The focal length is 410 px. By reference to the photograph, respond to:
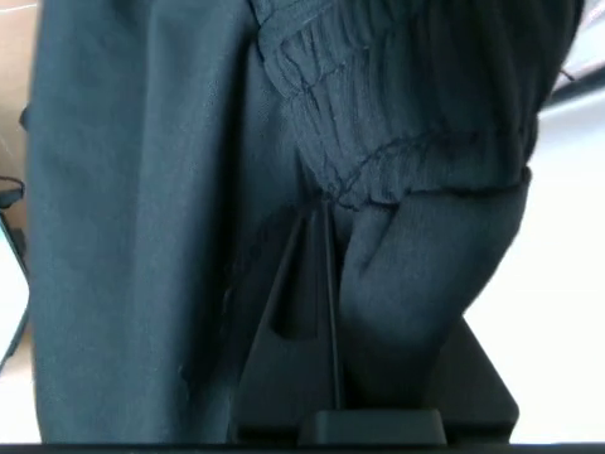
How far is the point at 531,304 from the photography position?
1.003 metres

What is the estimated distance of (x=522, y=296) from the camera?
3.317 ft

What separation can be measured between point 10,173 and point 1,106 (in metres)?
0.161

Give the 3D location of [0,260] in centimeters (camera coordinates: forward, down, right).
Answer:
(75.2, 6.2, -55.6)

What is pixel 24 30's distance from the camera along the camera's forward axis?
1005 mm

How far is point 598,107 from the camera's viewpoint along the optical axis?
0.665 meters

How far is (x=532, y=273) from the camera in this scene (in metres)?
0.951

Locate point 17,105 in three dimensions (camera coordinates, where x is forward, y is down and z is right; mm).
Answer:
(986, -295, -691)

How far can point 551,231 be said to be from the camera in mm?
852

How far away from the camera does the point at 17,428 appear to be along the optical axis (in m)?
0.912

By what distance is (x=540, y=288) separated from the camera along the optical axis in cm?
95.6

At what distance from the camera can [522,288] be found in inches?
39.40

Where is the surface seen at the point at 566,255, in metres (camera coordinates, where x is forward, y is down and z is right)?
(0.849, 0.062, 0.577)
